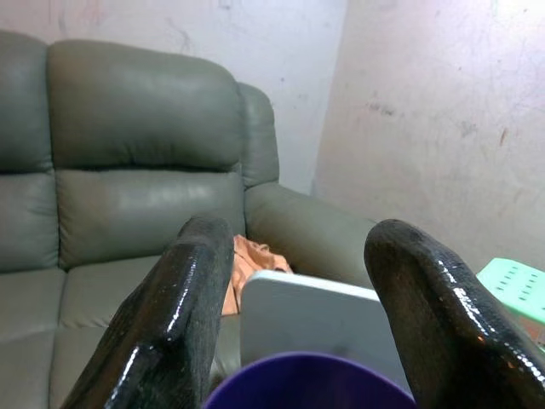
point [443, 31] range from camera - 1.077 meters
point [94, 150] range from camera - 0.880 meters
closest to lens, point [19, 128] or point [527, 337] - point [527, 337]
